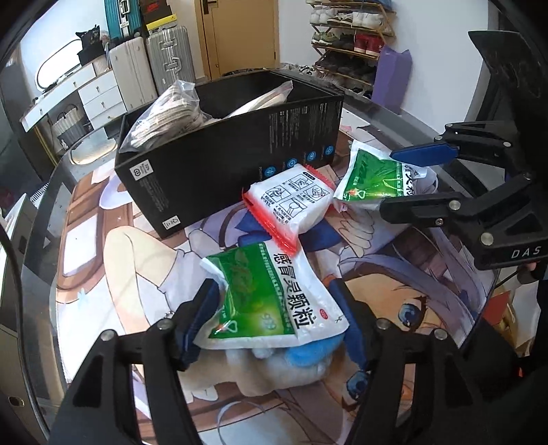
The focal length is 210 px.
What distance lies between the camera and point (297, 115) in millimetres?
137

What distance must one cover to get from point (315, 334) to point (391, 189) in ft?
0.325

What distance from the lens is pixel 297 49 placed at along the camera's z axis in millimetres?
1693

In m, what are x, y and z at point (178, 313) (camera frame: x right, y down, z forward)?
(-0.042, 0.038, 0.082)

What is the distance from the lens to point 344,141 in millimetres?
229

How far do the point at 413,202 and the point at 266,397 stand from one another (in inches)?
5.46

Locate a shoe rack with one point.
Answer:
(346,41)

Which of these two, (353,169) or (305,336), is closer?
(305,336)

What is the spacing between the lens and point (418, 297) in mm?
118

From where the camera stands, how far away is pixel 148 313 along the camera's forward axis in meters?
0.116

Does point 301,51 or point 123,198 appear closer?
point 123,198

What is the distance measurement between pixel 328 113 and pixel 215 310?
0.163 metres

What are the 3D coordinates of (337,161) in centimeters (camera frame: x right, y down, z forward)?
(6.7, -6.9, 20.4)

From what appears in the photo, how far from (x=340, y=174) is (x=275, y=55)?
2.686m

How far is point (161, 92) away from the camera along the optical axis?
1.314 meters

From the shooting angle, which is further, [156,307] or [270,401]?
[156,307]

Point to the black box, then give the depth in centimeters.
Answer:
(223, 161), 13.4 centimeters

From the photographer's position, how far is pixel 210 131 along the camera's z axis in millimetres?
113

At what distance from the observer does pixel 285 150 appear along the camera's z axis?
157mm
